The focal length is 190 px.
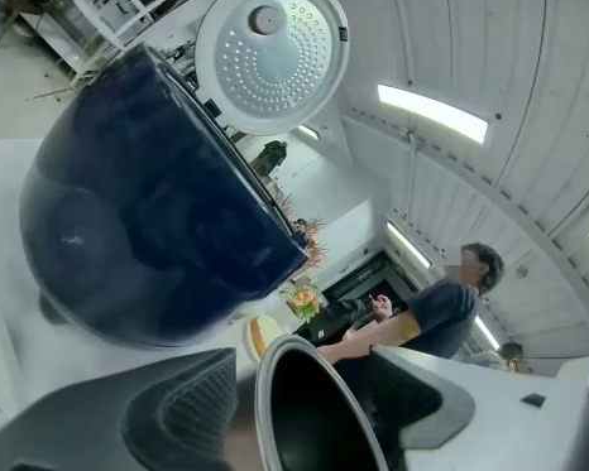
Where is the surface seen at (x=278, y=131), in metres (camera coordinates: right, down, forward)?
(-0.031, -0.201, 0.349)

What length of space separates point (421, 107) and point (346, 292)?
14.771 feet

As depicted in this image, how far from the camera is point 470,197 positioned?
5.737ft

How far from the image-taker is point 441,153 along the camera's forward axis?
181.1cm

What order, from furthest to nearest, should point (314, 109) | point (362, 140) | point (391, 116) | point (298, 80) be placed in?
1. point (362, 140)
2. point (391, 116)
3. point (314, 109)
4. point (298, 80)

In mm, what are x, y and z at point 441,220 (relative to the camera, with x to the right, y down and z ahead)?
(2263, -281, 2503)

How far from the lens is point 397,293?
4372 mm

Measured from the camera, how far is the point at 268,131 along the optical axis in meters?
0.338

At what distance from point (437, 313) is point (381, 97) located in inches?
83.41

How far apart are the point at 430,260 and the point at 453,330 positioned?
9.487ft

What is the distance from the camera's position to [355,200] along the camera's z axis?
3.454 metres

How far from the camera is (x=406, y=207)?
3268 millimetres

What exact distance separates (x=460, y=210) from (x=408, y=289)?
9.711 feet

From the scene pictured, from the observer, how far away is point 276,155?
3.545 metres

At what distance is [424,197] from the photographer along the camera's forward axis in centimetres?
263.7

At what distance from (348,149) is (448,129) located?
2.193 m

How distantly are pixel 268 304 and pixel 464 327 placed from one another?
67.4cm

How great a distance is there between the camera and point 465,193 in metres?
1.800

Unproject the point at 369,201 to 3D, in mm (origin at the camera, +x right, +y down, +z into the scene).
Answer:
(1405, -661, 3437)

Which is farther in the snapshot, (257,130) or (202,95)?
(257,130)

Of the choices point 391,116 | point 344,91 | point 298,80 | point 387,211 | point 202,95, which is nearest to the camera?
point 202,95

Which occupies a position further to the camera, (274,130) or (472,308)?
(472,308)

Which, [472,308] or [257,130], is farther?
[472,308]
